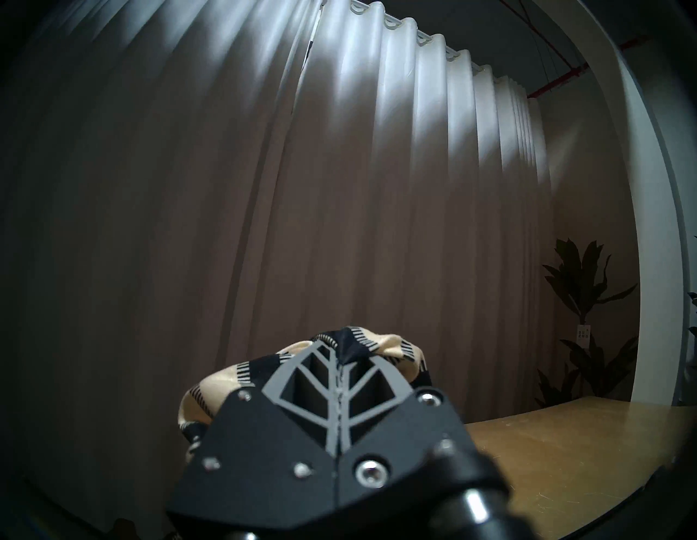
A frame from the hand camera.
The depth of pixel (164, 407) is 77.6 centimeters.
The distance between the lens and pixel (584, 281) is 118.7 centimeters.
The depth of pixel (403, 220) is 125.4 centimeters.
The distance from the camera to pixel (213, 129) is 93.5 centimeters.
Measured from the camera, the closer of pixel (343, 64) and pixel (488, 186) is pixel (343, 64).
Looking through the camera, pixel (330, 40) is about 119.6 centimeters away.
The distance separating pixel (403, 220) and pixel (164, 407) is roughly 121.6 centimeters.
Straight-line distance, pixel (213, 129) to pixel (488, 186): 145.2 centimeters.
